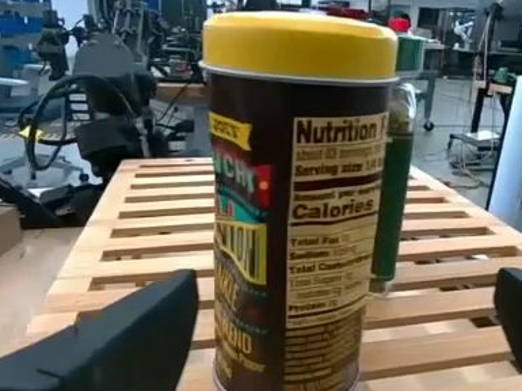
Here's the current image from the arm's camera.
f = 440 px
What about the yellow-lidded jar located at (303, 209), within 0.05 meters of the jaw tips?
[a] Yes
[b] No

[a] Yes

